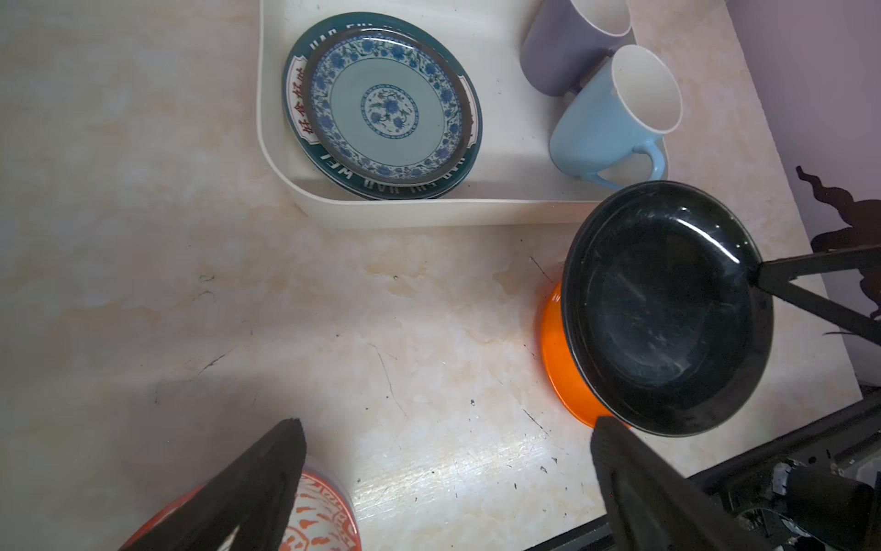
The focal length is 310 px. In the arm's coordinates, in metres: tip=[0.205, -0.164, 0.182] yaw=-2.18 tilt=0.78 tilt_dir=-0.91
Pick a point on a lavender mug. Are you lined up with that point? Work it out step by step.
Lavender mug: at (576, 29)
Spot straight below the gripper: (379, 388)
Gap right in the picture ≈ 0.168 m
Gap up in the picture ≈ 0.316 m
Picture right, in the arm's axes = (cos(yaw), sin(yaw)) = (cos(-2.18), sin(-2.18)) = (-0.572, -0.820)
Picture up, in the arm's axes = (-sin(yaw), cos(yaw)) = (0.820, -0.572)
Move = gap right · picture right + gap up · picture up = 0.168 · (-0.572, -0.820) + 0.316 · (0.820, -0.572) = (0.163, -0.319) m
Goal = tip + move = (0.205, -0.164) + (0.163, -0.319) = (0.368, -0.483) m
Distance to move = √(0.163² + (-0.319)²) = 0.358 m
Lined up (within 0.02 m)? 0.358 ≥ 0.02, so no
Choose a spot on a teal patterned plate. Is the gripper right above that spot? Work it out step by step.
Teal patterned plate: at (381, 98)
Spot straight below the gripper: (379, 388)
Gap right in the picture ≈ -0.014 m
Gap up in the picture ≈ 0.242 m
Picture right, in the arm's axes = (cos(yaw), sin(yaw)) = (cos(-2.18), sin(-2.18)) = (-0.572, -0.820)
Picture up, in the arm's axes = (-sin(yaw), cos(yaw)) = (0.820, -0.572)
Move = gap right · picture right + gap up · picture up = -0.014 · (-0.572, -0.820) + 0.242 · (0.820, -0.572) = (0.206, -0.127) m
Goal = tip + move = (0.205, -0.164) + (0.206, -0.127) = (0.411, -0.291) m
Distance to move = √(0.206² + (-0.127)²) = 0.242 m
Lined up (within 0.02 m)? 0.242 ≥ 0.02, so no
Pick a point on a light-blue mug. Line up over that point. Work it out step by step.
Light-blue mug: at (625, 109)
Spot straight below the gripper: (379, 388)
Gap right in the picture ≈ 0.183 m
Gap up in the picture ≈ 0.210 m
Picture right, in the arm's axes = (cos(yaw), sin(yaw)) = (cos(-2.18), sin(-2.18)) = (-0.572, -0.820)
Picture up, in the arm's axes = (-sin(yaw), cos(yaw)) = (0.820, -0.572)
Move = gap right · picture right + gap up · picture up = 0.183 · (-0.572, -0.820) + 0.210 · (0.820, -0.572) = (0.068, -0.270) m
Goal = tip + move = (0.205, -0.164) + (0.068, -0.270) = (0.273, -0.434) m
Distance to move = √(0.068² + (-0.270)²) = 0.278 m
Lined up before the move (within 0.02 m)? 0.278 ≥ 0.02, so no
